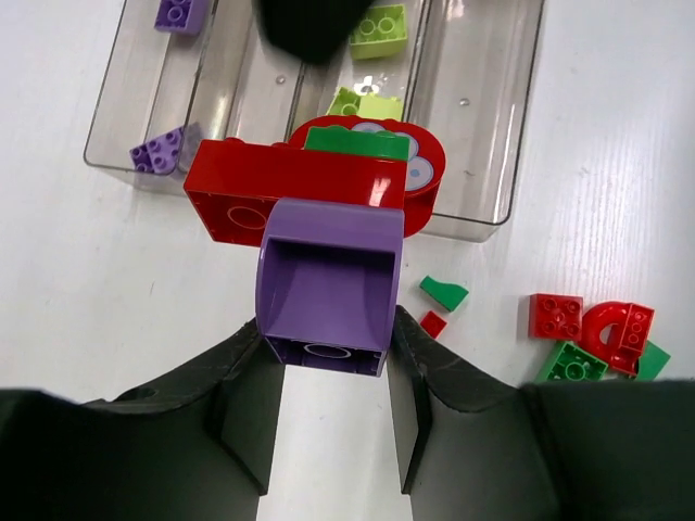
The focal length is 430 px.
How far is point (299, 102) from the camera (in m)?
0.37
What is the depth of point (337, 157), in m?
0.13
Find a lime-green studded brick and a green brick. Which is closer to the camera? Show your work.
Lime-green studded brick: at (380, 37), depth ≈ 34.6 cm
Green brick: at (339, 140), depth ≈ 13.1 cm
Comparison: 13.1 < 34.6
Closer to the camera: green brick
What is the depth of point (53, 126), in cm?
39.6
